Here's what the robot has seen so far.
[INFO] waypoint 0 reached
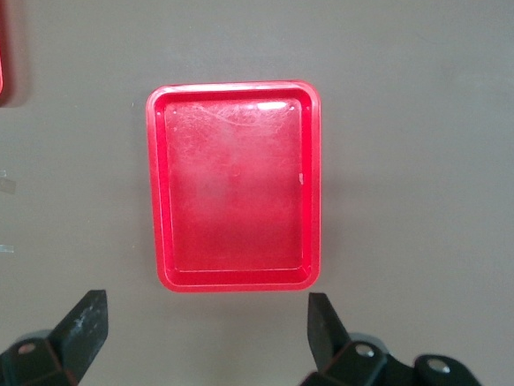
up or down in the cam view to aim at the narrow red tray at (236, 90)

Up

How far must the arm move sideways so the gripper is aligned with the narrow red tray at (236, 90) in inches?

Right: 0.7 in

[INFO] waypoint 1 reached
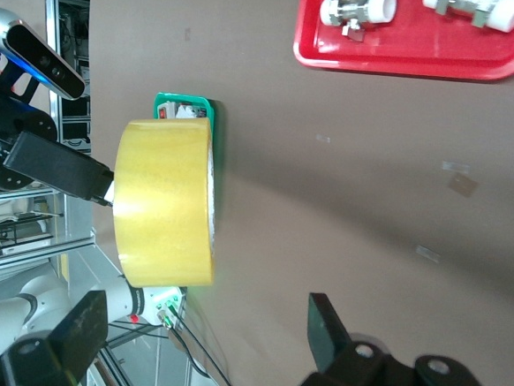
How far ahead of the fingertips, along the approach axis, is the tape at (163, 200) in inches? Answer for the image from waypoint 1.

About 4.7 in

